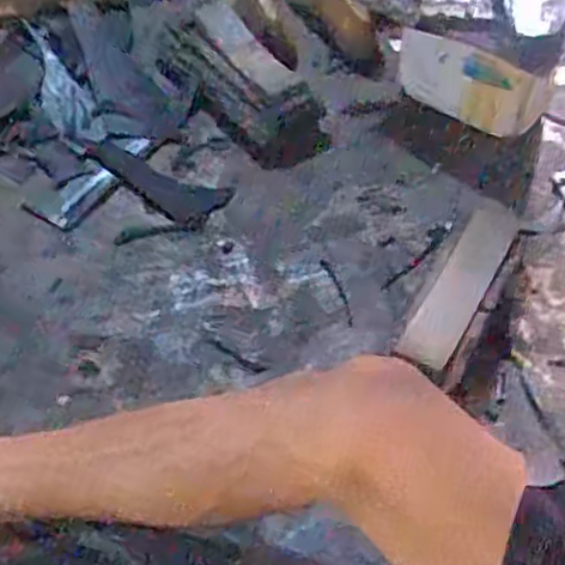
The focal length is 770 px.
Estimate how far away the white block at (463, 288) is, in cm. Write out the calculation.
Edge pixels: (502, 206), (415, 364)
Physical size ≈ 19.1 cm
Size in pixels = √((502 - 415)² + (364 - 206)²) = 180 px
Depth = focal length · physical size / size in pixels = 770 · 19.1 / 180 = 81.7 cm
